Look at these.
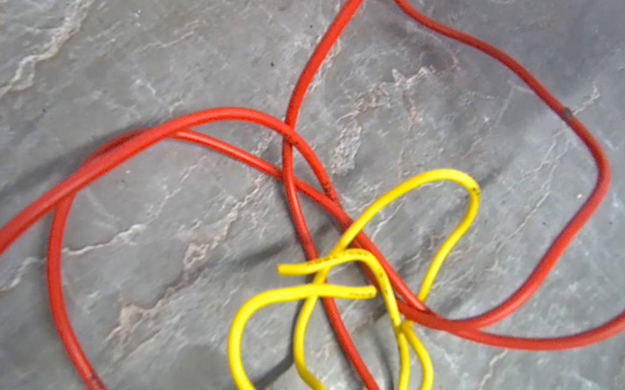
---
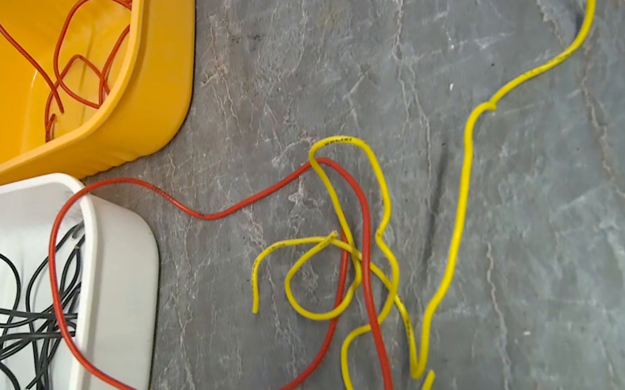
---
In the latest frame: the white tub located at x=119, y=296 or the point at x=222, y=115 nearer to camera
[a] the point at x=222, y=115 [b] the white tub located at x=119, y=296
[b] the white tub located at x=119, y=296

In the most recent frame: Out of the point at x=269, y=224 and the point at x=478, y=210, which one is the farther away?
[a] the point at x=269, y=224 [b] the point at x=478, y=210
[a] the point at x=269, y=224

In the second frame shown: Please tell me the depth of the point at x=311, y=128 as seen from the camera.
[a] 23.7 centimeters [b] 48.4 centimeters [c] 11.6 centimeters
[a] 23.7 centimeters

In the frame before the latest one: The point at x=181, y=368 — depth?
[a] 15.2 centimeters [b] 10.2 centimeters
[b] 10.2 centimeters

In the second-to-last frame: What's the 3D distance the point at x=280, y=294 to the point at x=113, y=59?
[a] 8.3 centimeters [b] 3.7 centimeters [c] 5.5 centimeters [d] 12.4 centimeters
[a] 8.3 centimeters

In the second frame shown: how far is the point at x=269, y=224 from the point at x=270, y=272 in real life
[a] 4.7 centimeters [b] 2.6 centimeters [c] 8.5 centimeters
[b] 2.6 centimeters

